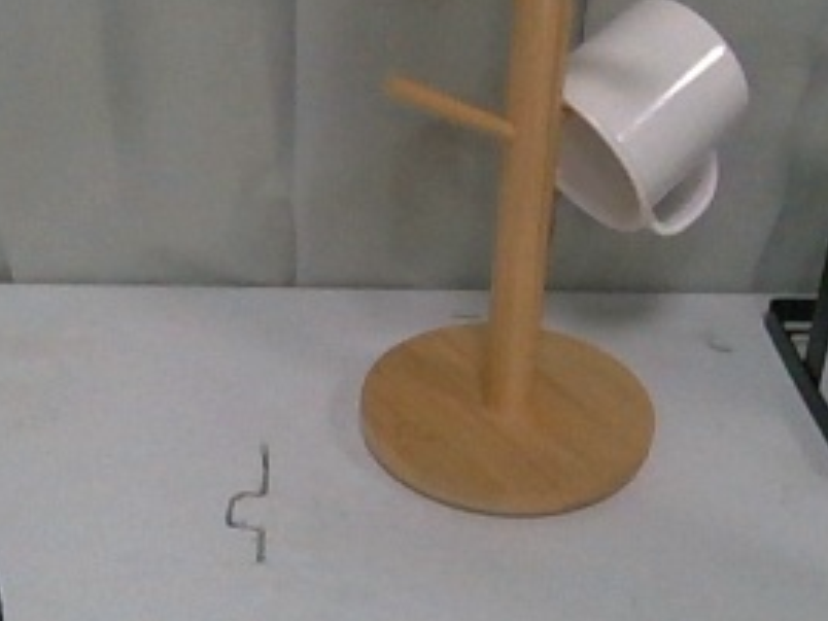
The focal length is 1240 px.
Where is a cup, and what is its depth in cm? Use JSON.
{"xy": [656, 91], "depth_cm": 46.6}
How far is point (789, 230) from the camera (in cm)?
61.6
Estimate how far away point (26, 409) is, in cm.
55.0
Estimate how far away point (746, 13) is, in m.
0.53
